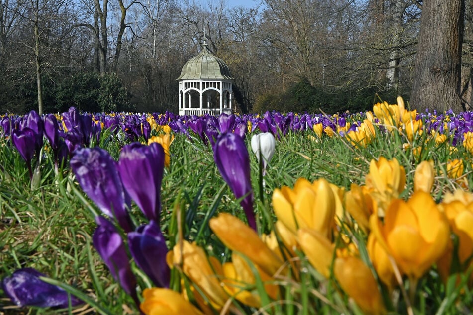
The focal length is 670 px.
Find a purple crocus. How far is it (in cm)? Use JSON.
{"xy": [236, 170], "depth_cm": 48.0}
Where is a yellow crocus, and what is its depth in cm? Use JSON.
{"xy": [412, 233], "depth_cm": 46.2}
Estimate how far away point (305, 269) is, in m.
0.471
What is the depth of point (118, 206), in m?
0.479
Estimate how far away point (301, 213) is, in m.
0.470
